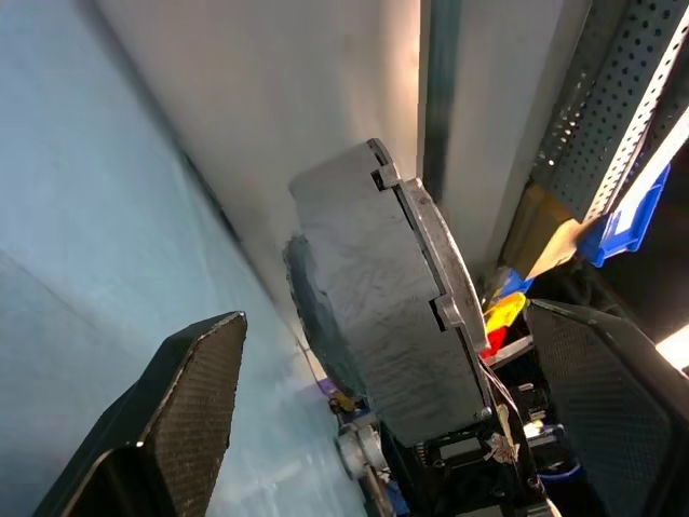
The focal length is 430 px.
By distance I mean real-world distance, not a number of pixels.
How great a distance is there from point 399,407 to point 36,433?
0.102 m

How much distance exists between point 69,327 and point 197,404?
113 millimetres

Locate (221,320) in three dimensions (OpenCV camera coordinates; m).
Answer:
(-0.027, 0.014, 0.095)

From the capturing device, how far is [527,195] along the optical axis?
937 mm

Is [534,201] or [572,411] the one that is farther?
[534,201]

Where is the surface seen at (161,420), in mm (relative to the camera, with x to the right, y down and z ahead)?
(-27, 24, 63)

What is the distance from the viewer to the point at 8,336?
0.411 ft

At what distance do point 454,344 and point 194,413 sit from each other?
6.0 cm

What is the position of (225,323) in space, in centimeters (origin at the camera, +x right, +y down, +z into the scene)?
(-2.7, 1.5, 9.4)

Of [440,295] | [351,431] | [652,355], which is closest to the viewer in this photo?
[652,355]

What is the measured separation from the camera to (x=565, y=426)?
0.091 meters

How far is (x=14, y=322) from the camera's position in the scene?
0.429ft

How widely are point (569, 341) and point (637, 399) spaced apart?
0.87 inches

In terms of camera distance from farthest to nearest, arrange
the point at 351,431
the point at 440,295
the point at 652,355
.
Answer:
the point at 351,431, the point at 440,295, the point at 652,355

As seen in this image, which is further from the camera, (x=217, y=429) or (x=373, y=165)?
(x=373, y=165)

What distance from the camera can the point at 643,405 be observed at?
0.208 ft

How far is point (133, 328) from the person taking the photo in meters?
0.206

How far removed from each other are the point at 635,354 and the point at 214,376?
0.250 ft

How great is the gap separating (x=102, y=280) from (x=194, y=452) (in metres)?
0.153

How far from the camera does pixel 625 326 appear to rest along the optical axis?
7.8cm

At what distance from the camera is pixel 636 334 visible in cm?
7.6

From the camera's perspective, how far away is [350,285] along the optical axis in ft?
0.336

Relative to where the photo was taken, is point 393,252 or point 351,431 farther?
point 351,431
